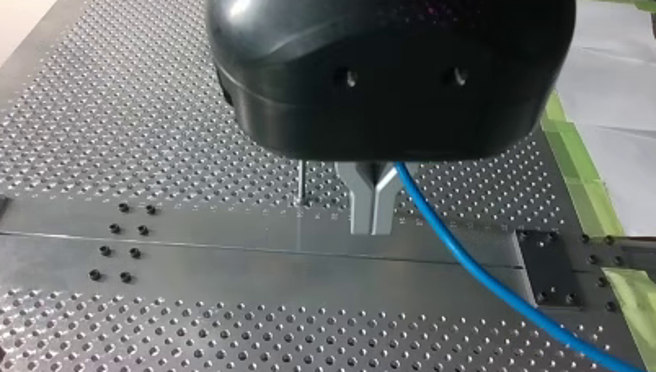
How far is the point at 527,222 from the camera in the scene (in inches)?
22.99

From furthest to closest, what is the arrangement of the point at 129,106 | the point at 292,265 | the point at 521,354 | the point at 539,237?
the point at 129,106 → the point at 539,237 → the point at 292,265 → the point at 521,354

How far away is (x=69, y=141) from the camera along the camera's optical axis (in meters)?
0.633

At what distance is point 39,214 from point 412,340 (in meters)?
0.421

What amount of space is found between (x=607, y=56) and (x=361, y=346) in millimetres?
719

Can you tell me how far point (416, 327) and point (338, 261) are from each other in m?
0.106

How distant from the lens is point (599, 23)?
95.2 cm

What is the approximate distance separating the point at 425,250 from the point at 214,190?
25.5 cm

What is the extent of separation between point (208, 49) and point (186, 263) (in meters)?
0.410

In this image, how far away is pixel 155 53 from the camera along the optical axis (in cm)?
78.0

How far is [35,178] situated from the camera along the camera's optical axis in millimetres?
585

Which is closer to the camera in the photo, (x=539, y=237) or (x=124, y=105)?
(x=539, y=237)

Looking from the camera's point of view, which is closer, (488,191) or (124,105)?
(488,191)

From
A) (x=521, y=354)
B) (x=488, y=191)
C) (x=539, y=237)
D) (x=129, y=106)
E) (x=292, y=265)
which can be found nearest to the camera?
(x=521, y=354)

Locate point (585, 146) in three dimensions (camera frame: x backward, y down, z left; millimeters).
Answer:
(-689, -55, -357)

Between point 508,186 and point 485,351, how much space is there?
0.767ft

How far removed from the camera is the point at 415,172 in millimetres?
634

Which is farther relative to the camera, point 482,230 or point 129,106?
point 129,106

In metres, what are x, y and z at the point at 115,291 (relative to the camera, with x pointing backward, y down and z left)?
(-0.490, 0.104, 0.209)

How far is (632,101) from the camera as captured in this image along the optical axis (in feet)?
2.550

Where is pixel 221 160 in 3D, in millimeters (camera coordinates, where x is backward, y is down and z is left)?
(-626, -32, 134)

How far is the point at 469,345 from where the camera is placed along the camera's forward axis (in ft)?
1.553

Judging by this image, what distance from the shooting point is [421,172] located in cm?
63.5
